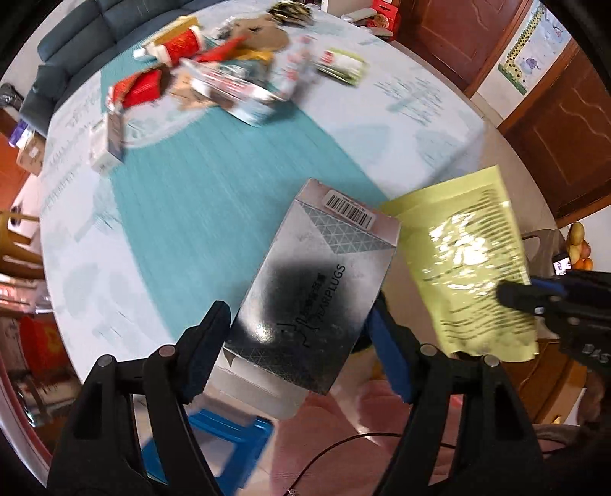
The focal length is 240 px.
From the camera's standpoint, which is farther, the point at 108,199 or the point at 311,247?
the point at 108,199

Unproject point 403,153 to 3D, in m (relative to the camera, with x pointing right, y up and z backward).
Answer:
(0.101, 0.085, -0.203)

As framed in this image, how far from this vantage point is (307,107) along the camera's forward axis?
0.717 feet

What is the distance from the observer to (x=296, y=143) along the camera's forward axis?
0.21m

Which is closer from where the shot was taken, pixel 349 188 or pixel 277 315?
pixel 277 315

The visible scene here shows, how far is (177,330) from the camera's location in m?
0.17

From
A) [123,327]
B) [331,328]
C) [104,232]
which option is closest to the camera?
[331,328]

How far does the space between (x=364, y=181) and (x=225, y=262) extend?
13.5 centimetres

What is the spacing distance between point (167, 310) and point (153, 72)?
311mm

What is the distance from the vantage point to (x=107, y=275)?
0.576ft

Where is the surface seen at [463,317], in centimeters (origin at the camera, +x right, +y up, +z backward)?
(11.4, -5.4, -12.8)

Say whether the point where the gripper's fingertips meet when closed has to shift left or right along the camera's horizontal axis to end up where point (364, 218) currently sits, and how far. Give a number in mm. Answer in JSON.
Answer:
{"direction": "right", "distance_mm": 32}

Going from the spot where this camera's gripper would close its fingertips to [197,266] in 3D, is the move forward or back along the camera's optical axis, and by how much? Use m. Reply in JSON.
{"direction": "forward", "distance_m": 0.047}

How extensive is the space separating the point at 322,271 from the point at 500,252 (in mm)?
119

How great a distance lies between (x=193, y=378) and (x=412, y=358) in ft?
0.26

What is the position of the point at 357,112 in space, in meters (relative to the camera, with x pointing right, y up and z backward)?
(0.060, 0.134, -0.217)

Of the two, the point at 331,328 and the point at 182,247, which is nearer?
the point at 331,328

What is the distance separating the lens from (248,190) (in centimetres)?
19.4

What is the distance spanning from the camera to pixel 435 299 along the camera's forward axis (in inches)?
5.65

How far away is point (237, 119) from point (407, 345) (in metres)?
0.24

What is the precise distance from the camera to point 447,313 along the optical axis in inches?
5.41

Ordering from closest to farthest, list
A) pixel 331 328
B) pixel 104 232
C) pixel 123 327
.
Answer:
pixel 331 328 → pixel 123 327 → pixel 104 232

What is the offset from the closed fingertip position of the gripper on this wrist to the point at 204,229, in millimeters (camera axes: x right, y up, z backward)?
(-81, 43, -55)

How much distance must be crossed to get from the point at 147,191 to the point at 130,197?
2.5cm

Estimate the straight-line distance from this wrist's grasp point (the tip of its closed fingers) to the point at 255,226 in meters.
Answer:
0.08

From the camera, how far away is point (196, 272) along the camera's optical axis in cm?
17.7

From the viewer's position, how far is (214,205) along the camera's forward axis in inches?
7.53
